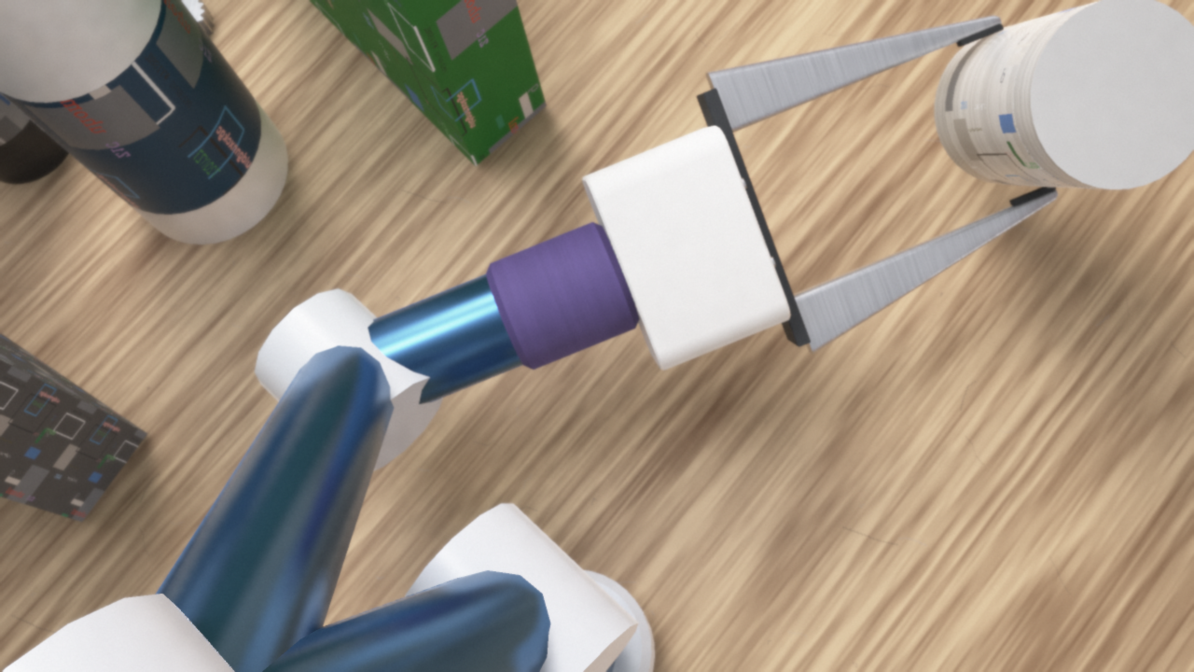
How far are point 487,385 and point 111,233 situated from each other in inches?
9.29

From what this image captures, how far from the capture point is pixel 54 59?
18.30 inches

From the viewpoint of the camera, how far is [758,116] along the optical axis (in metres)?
0.475

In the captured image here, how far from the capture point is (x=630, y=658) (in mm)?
510

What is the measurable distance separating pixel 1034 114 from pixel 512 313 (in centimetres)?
20.9

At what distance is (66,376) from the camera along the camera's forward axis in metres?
0.620

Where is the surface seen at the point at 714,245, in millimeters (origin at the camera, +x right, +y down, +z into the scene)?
(47, -36, 461)

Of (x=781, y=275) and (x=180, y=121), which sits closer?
(x=781, y=275)

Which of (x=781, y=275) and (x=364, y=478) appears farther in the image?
(x=781, y=275)

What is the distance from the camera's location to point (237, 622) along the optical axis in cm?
25.1

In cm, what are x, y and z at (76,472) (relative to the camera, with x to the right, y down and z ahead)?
(-25.6, 6.7, 56.7)

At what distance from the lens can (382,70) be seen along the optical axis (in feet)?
2.131

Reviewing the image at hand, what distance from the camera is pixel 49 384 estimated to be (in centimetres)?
51.9

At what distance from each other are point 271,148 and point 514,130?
13.1 cm

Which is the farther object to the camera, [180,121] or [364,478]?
[180,121]

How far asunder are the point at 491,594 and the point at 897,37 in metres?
0.287

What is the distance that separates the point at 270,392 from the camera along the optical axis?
0.484 metres
